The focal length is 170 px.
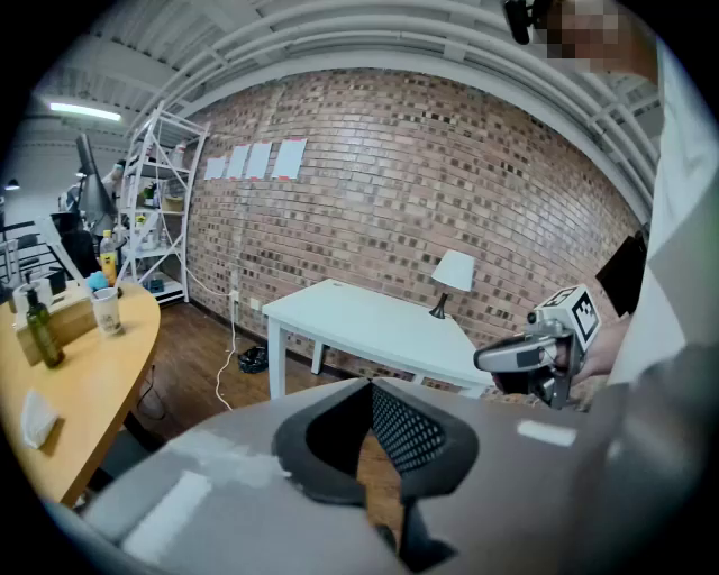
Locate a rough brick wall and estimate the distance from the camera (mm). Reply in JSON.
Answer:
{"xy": [449, 179], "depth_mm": 820}

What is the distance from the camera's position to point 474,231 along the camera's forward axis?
86.6 cm

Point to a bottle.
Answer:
(39, 326)

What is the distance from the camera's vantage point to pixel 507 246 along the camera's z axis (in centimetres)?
84.1

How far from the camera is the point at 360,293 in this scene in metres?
0.949

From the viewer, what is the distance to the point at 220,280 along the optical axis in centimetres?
129.2

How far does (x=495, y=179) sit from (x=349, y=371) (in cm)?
166.0

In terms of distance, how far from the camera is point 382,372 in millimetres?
1209

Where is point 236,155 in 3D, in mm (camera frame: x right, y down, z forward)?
(-1084, -1169, 987)

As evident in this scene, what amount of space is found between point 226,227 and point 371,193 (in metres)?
1.241

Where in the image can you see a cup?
(107, 310)

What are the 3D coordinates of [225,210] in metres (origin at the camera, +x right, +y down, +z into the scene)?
(-1.194, -0.713, 1.123)

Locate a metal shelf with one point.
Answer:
[158,201]

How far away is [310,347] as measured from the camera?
4.097ft

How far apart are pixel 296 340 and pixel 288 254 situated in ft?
2.182

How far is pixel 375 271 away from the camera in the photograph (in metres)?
1.030

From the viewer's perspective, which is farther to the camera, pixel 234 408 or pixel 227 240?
pixel 227 240

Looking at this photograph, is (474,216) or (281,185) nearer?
(474,216)

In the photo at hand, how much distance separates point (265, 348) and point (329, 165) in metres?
1.407

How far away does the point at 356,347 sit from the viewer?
499 millimetres
